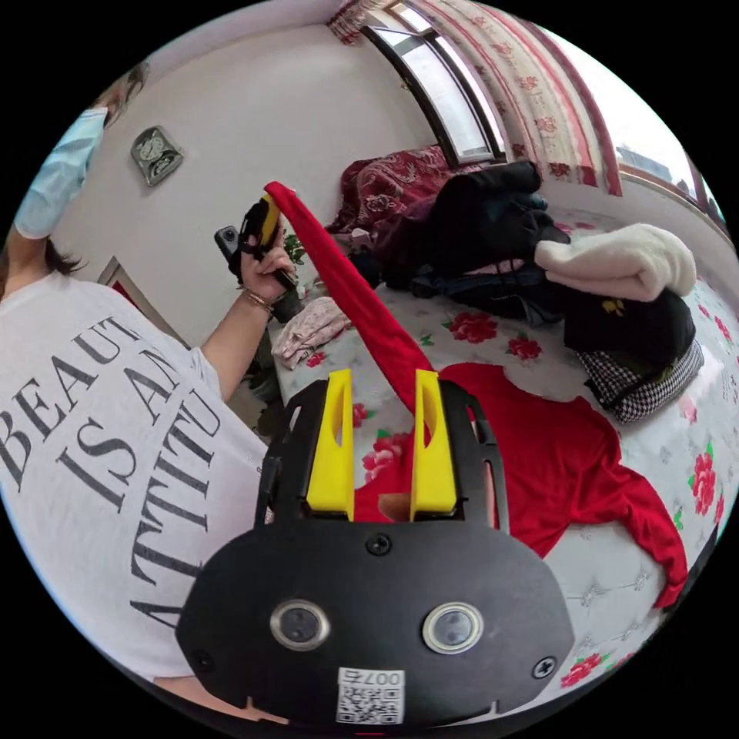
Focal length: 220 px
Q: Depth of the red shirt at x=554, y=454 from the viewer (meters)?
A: 0.256 m
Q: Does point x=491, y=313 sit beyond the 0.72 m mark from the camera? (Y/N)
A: N
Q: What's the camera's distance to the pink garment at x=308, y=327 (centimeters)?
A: 76.1 cm
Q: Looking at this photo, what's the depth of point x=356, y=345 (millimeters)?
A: 693 mm
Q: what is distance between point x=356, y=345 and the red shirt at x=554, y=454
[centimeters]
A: 59.7 cm
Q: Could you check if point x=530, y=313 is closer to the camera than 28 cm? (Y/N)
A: N
